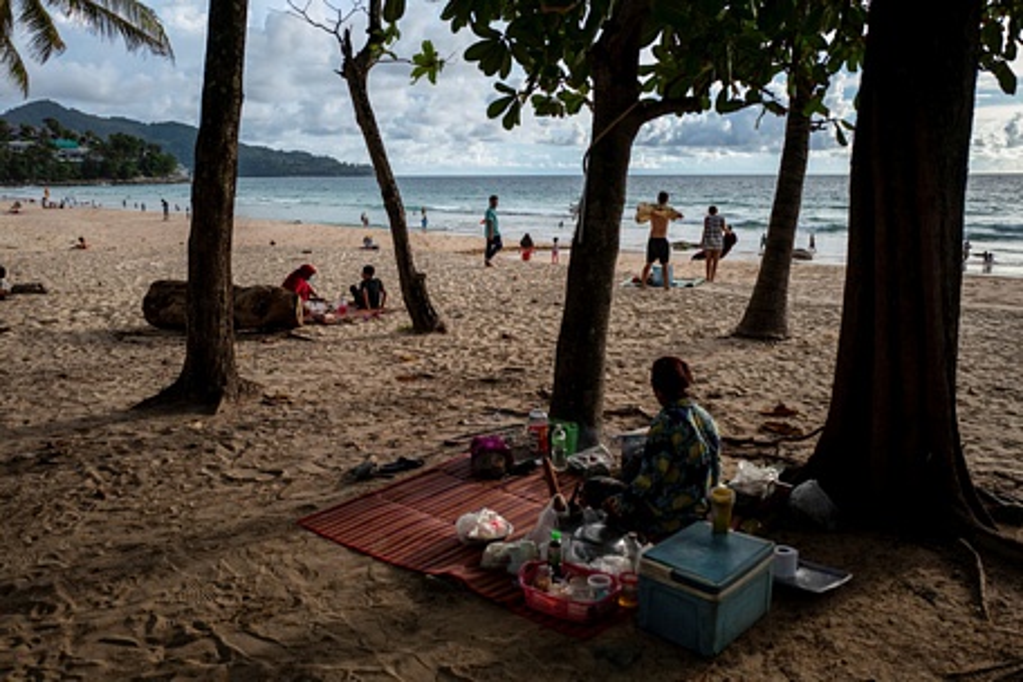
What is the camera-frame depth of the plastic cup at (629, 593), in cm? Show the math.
Edge pixels: (628, 572), (628, 609)
Actual span across the view ≈ 16.0 cm
Span in the image = 609 − 572 = 37 px
Focal length ≈ 740 px
Depth = focal length × actual span ÷ span in the image = 740 × 16.0 ÷ 37 = 320.0 cm
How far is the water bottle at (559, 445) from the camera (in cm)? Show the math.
Edge pixels: (558, 422), (558, 467)
Actual span across the view ≈ 28.8 cm
Span in the image = 467 − 422 = 45 px
Depth = focal length × actual span ÷ span in the image = 740 × 28.8 ÷ 45 = 473.6 cm
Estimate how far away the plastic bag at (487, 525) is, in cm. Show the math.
Edge pixels: (455, 534), (511, 523)
Actual span across the view ≈ 29.0 cm
Span in the image = √((511 − 455)² + (534 − 523)²) = 57 px
Depth = focal length × actual span ÷ span in the image = 740 × 29.0 ÷ 57 = 376.5 cm
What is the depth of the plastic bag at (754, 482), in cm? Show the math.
Edge pixels: (734, 473), (778, 483)
Actual span across the view ≈ 24.6 cm
Span in the image = √((778 − 734)² + (483 − 473)²) = 45 px
Depth = focal length × actual span ÷ span in the image = 740 × 24.6 ÷ 45 = 404.5 cm
